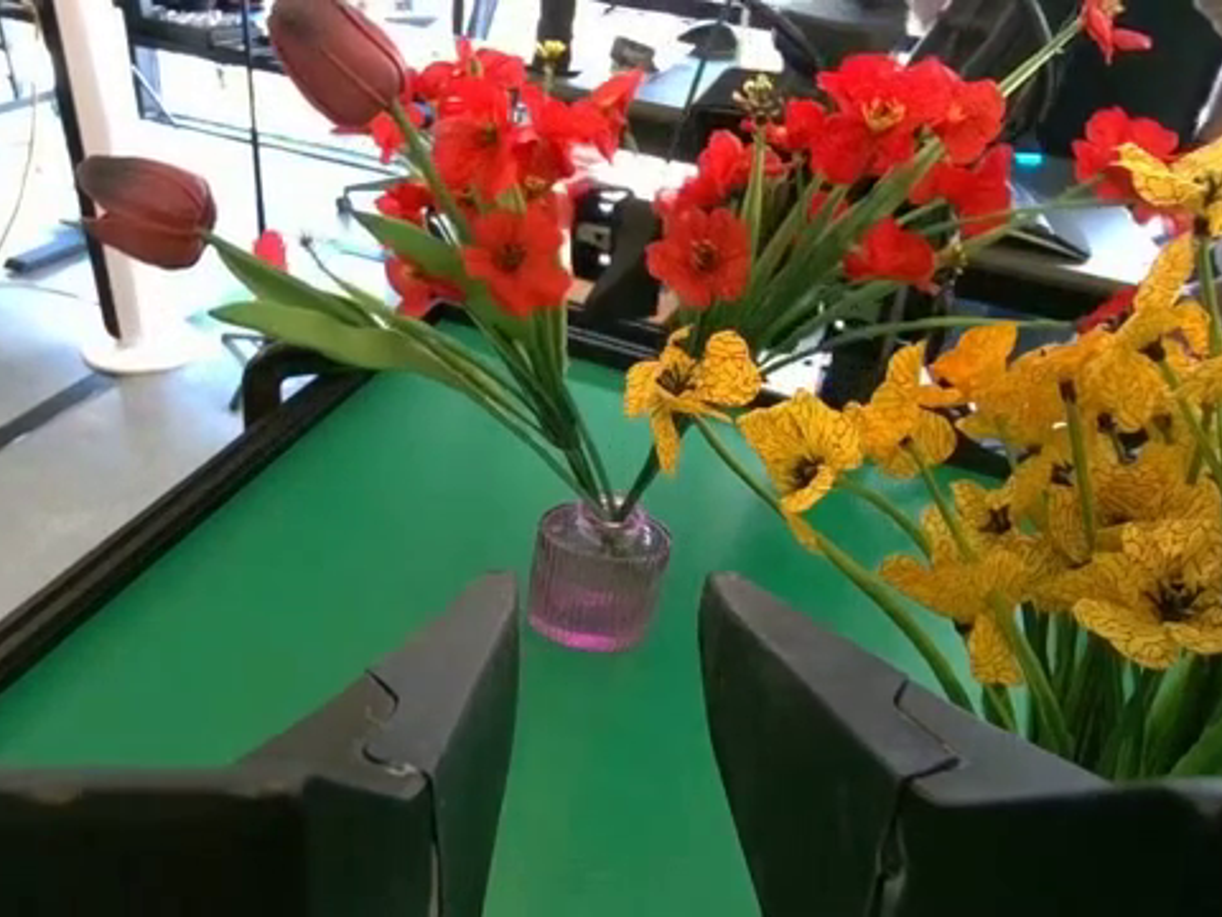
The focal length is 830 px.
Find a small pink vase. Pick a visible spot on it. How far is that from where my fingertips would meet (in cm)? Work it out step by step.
Where the fingertips would meet: at (611, 611), depth: about 11.0 cm
Small pink vase: at (594, 574), depth: about 40.9 cm
Ahead = object depth - fingertip depth = 40.9 - 11.0 = 29.9 cm
Right of the fingertips: about 1.9 cm
Down from the fingertips: about 3.4 cm
Total distance = sqrt(ahead^2 + right^2 + down^2) = sqrt(29.9^2 + 1.9^2 + 3.4^2) = 30.2 cm
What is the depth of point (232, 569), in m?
0.462
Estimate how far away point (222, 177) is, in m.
3.190
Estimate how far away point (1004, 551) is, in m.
0.170
